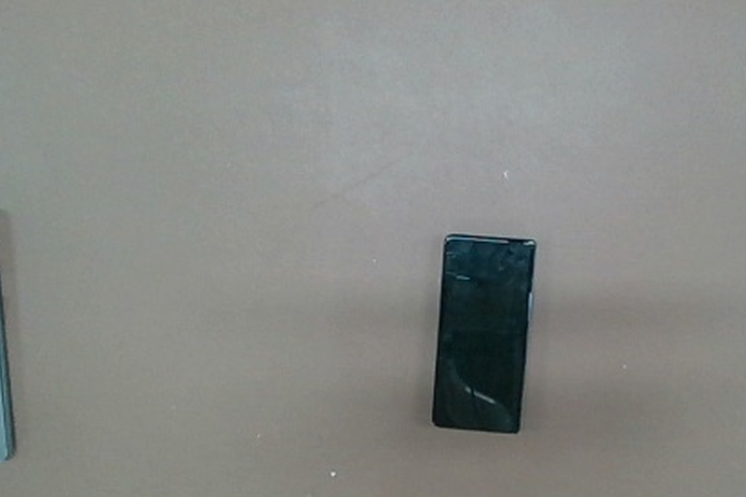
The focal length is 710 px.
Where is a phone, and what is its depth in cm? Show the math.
Pixel: (487, 280)
Edge pixels: (476, 429), (490, 239)
Size in the image = √((490 - 476)² + (429 - 239)²) = 191 px
Actual size ≈ 15.3 cm
Distance = focal length · actual size / size in the image = 710 · 15.3 / 191 = 56.9 cm
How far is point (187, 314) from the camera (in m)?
0.567
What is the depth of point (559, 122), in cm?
54.1
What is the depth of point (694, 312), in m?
0.561
